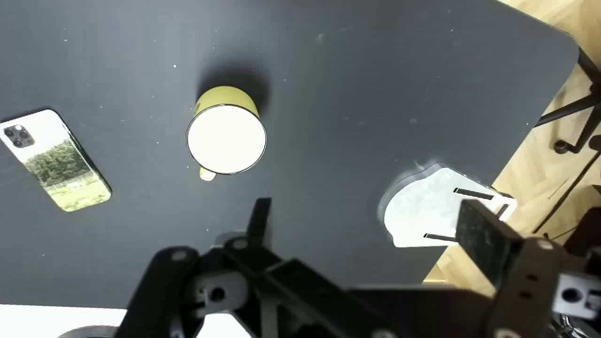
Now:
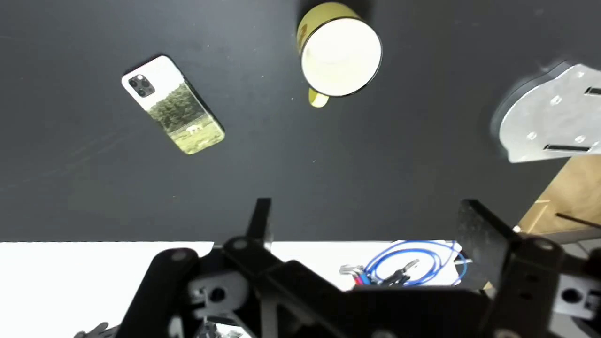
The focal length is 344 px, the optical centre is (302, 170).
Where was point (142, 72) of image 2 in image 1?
[21, 123]
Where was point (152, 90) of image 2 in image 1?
[31, 142]
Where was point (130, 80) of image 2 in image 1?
[6, 130]
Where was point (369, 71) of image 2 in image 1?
[254, 154]
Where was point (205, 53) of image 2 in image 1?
[97, 114]
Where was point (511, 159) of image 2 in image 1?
[396, 244]
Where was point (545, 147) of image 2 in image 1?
[425, 236]
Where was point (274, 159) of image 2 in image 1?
[165, 224]
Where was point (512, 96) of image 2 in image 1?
[394, 187]
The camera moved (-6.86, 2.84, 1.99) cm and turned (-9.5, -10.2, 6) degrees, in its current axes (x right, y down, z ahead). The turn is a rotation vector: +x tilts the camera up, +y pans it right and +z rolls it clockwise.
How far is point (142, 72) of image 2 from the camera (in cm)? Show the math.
Same point in image 1: (21, 123)
Lens distortion: small
With the camera's turn undone = (21, 123) rotated by (9.5, 10.2, -6) degrees = (99, 97)
Shift in x = 99 - 142 = -43 px
Pixels from centre = 99 - 302 = -203 px
Depth = (focal length · move right - pixels from centre · move ahead) / shift = (344 · (-6.86) - (-203) · 1.99) / (-43) = (-2359.84 - (-403.97)) / (-43) = -1955.87 / (-43) = 45.5 cm
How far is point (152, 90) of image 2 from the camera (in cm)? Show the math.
Same point in image 1: (31, 142)
Lens distortion: small
With the camera's turn undone = (31, 142) rotated by (9.5, 10.2, -6) degrees = (111, 113)
Shift in x = 111 - 152 = -41 px
Pixels from centre = 111 - 302 = -191 px
Depth = (focal length · move right - pixels from centre · move ahead) / shift = (344 · (-6.86) - (-191) · 1.99) / (-41) = (-2359.84 - (-380.09)) / (-41) = -1979.75 / (-41) = 48.3 cm
